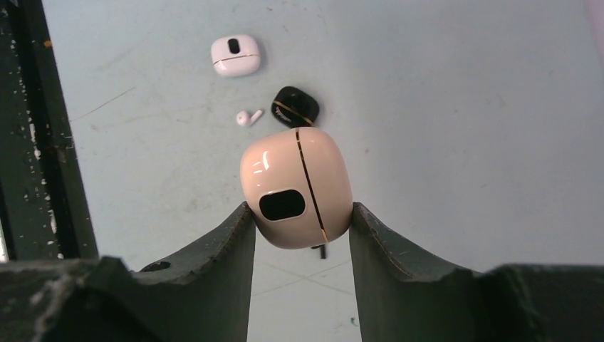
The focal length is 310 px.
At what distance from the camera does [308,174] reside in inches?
4.74

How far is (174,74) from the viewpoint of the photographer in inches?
13.85

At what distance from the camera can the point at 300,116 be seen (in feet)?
1.135

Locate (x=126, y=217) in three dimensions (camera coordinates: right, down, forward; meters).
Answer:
(-0.194, 0.050, 0.332)

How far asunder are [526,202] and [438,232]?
0.135 meters

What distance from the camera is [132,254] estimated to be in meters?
0.330

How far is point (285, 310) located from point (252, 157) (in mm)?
279

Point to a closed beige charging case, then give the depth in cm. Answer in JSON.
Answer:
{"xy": [297, 187], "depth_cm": 12.2}

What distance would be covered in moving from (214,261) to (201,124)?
299 mm

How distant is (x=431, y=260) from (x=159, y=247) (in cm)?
32.5

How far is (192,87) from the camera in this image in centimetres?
35.3

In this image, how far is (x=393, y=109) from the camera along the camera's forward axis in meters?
0.388

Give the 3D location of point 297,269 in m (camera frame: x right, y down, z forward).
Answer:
(-0.008, 0.114, 0.355)

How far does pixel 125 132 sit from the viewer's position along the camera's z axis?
1.112ft

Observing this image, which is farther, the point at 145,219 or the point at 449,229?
the point at 449,229

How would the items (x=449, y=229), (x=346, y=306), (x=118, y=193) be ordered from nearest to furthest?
(x=118, y=193)
(x=346, y=306)
(x=449, y=229)

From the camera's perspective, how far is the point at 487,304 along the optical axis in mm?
40

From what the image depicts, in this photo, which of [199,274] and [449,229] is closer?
[199,274]
